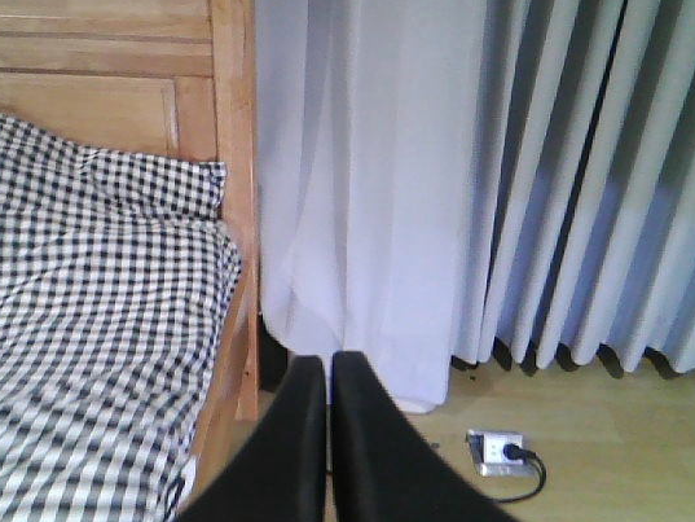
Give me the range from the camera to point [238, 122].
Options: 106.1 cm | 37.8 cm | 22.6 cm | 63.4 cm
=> 106.1 cm
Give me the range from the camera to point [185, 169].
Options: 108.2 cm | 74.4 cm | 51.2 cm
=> 108.2 cm
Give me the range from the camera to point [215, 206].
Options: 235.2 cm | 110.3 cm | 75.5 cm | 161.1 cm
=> 110.3 cm
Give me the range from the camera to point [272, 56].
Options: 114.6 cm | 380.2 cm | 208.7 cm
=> 114.6 cm
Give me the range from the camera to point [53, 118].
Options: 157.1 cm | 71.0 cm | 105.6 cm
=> 105.6 cm
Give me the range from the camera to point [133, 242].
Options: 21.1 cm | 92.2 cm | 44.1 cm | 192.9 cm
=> 92.2 cm
